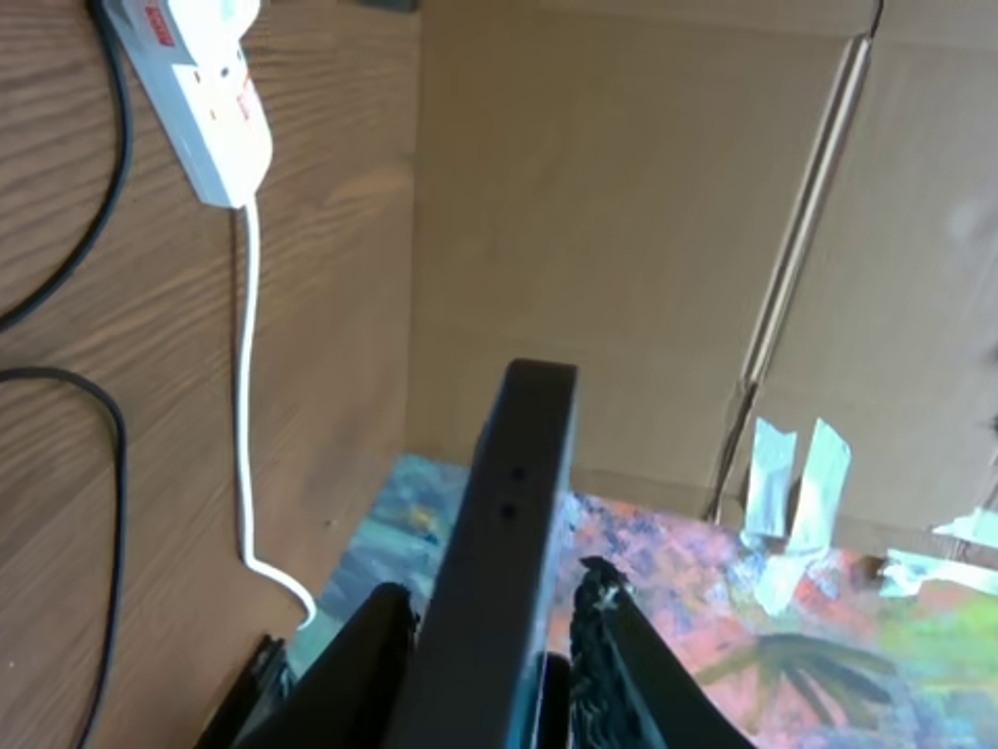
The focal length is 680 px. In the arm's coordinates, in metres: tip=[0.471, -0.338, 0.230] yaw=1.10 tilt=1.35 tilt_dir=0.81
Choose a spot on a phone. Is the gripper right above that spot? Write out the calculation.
Phone: at (514, 521)
Going straight down, the gripper lands: left of the image
Error right in the image ≈ 0.004 m
Error up in the image ≈ 0.018 m
Image right, in the arm's axes = (cos(yaw), sin(yaw)) = (cos(1.10), sin(1.10)) = (0.454, 0.891)
Image up, in the arm's axes = (-sin(yaw), cos(yaw)) = (-0.891, 0.454)
Move = error right × image right + error up × image up = 0.004 × (0.454, 0.891) + 0.018 × (-0.891, 0.454) = (-0.014, 0.012) m
Goal = tip + move = (0.471, -0.338) + (-0.014, 0.012) = (0.457, -0.326) m
Length of the move = √((-0.014)² + 0.012²) = 0.018 m
Lined up (within 0.02 m)? 0.018 < 0.02, so yes
